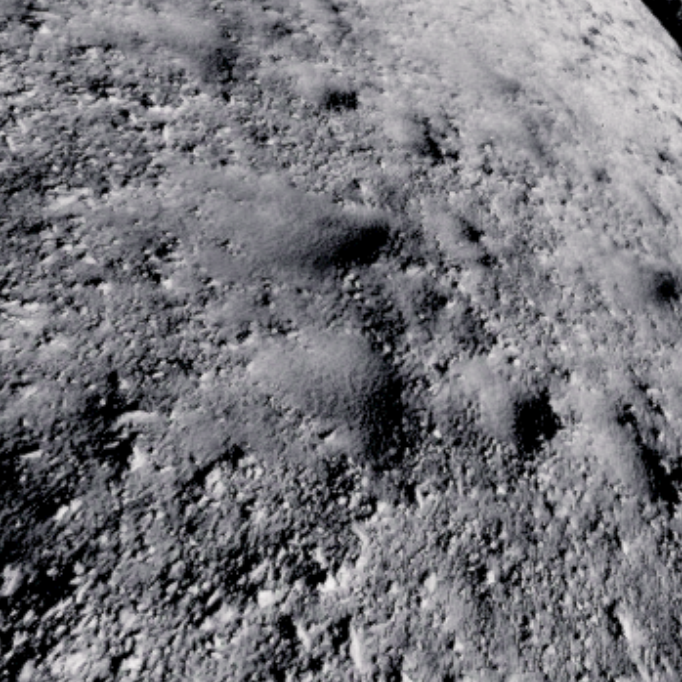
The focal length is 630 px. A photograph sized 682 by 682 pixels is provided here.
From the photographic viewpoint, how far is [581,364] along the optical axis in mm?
4922

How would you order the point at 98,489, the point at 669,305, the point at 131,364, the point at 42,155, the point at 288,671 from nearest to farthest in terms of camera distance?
the point at 288,671 → the point at 98,489 → the point at 131,364 → the point at 42,155 → the point at 669,305

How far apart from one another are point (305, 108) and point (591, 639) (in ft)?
17.3

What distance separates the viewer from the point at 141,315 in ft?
12.1

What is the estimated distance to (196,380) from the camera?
3451mm

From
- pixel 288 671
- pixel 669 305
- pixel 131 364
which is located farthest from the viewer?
pixel 669 305

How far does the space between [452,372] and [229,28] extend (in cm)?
456

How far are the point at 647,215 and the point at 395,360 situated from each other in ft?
20.1

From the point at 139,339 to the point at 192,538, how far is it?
124cm

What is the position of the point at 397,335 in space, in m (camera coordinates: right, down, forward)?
(0.41, -0.02, 4.33)

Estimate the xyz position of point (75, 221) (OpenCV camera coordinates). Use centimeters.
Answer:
(-155, -67, 411)

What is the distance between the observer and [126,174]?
4.66m

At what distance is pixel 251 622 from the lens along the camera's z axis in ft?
8.35

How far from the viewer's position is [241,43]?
6726mm

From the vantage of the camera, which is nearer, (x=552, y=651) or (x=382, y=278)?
(x=552, y=651)

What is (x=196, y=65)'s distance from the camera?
610 cm

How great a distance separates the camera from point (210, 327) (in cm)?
379

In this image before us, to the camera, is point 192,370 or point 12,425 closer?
point 12,425

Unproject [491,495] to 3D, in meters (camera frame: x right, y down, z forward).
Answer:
(0.89, 0.92, 3.52)

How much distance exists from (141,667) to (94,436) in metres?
1.10

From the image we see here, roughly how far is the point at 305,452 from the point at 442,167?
4.25 metres

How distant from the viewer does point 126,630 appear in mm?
2388

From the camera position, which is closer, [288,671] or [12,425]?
[288,671]
